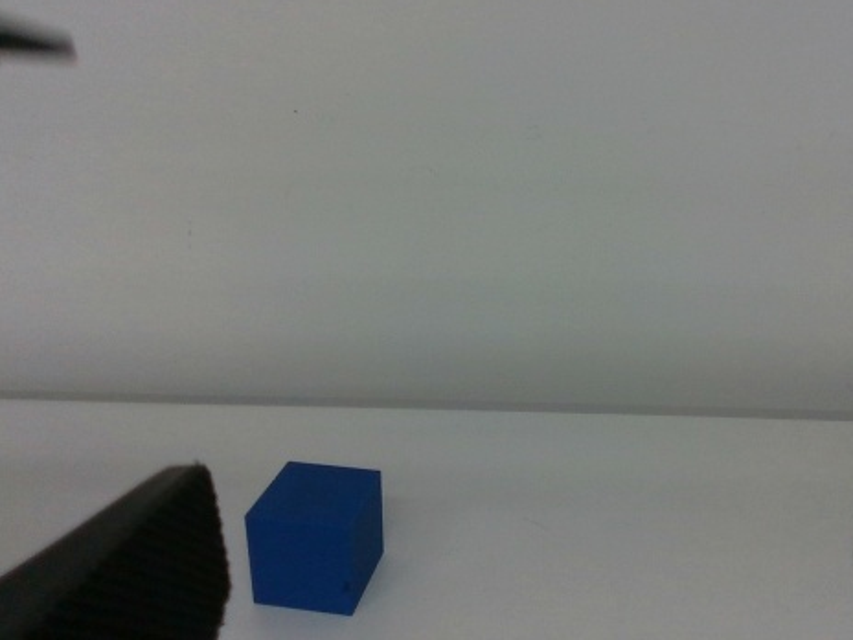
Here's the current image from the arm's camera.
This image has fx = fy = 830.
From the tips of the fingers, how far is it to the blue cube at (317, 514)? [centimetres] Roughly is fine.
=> 31 cm
